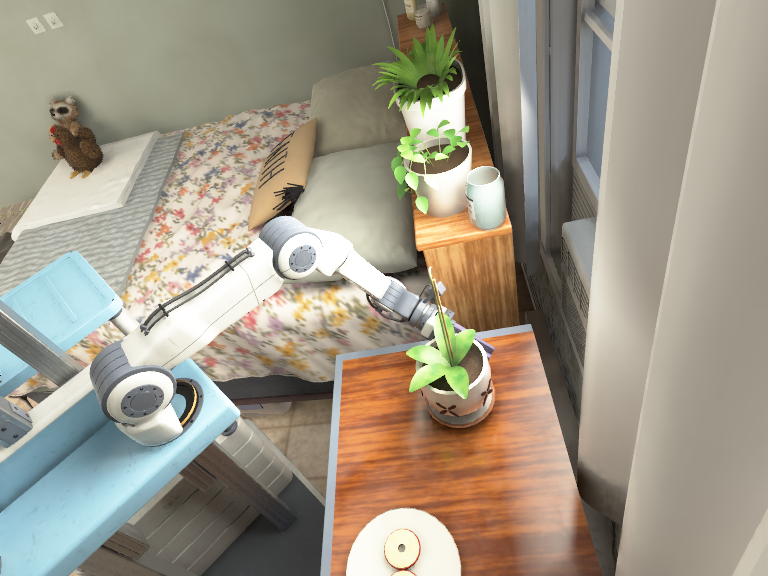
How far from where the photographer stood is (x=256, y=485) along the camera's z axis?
133.5 centimetres

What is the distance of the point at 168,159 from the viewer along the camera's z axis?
2.30 m

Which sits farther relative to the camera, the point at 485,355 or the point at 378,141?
the point at 378,141

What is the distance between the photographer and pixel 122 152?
2403 millimetres

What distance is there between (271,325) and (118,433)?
70.8cm

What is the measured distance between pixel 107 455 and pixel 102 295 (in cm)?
35.9

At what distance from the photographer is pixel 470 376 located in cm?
91.6

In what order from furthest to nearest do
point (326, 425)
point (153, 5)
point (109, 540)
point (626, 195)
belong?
point (153, 5), point (326, 425), point (109, 540), point (626, 195)

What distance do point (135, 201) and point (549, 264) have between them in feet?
5.70

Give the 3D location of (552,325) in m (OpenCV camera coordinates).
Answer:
(0.622, 0.139, 1.789)

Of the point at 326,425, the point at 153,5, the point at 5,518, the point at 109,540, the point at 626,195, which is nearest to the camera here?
the point at 626,195

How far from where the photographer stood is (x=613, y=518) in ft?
3.20

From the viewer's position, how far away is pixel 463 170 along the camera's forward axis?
103.1 cm

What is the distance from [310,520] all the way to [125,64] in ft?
7.30

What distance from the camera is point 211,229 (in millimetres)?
1843

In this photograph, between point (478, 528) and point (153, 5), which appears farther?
point (153, 5)

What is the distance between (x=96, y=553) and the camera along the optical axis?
1.05m

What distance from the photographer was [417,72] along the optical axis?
118.2 centimetres

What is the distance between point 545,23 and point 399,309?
70.2 cm

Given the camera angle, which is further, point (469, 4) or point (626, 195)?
point (469, 4)

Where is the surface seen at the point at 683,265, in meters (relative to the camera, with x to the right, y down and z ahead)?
(0.188, -0.014, 0.304)

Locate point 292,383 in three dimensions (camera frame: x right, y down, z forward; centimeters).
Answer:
(-34.4, 35.9, 182.2)

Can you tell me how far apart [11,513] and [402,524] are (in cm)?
64.6
